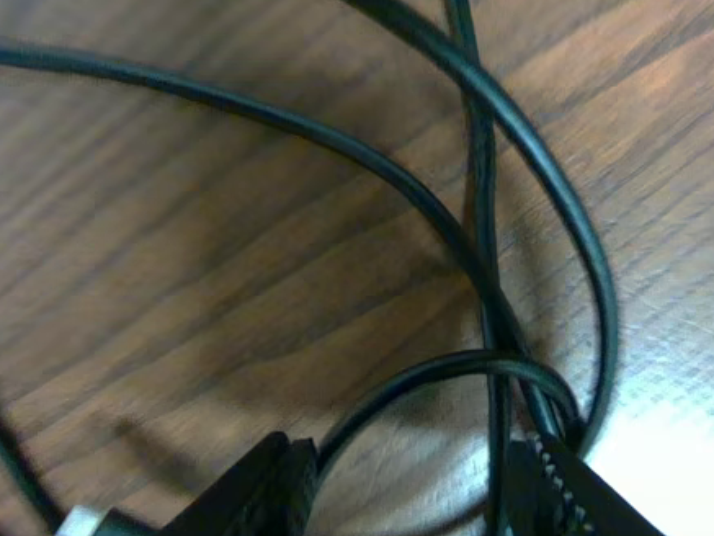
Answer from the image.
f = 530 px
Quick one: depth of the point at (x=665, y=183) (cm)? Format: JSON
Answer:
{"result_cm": 11.5}
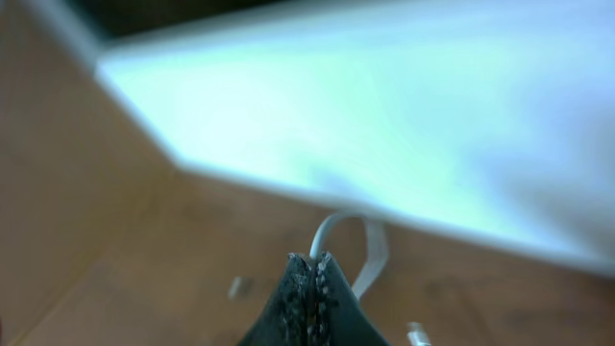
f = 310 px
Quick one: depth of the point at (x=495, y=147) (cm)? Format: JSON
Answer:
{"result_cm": 35.4}
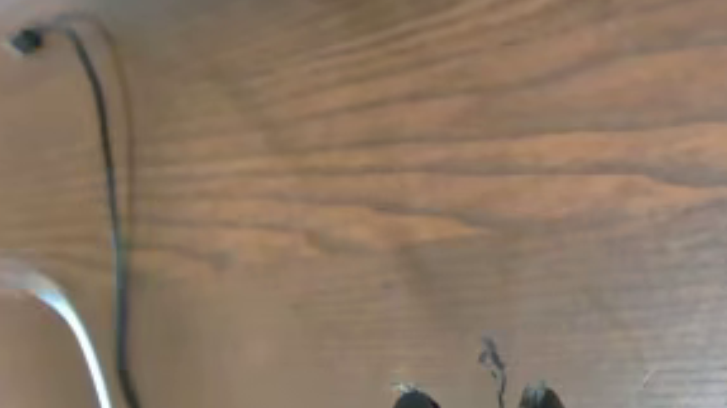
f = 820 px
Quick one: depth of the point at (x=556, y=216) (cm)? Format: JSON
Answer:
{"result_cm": 29.5}
